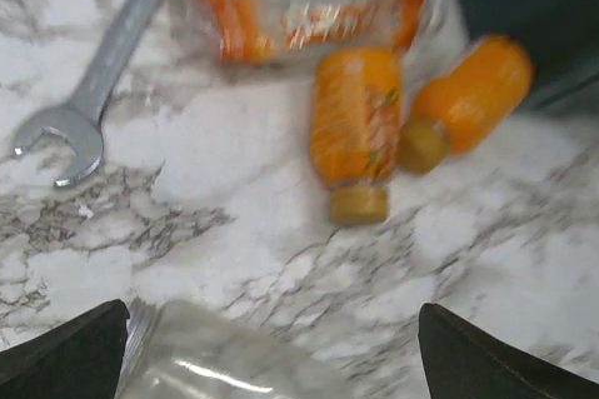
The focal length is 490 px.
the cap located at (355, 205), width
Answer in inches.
1.5
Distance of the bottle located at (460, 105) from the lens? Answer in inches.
14.1
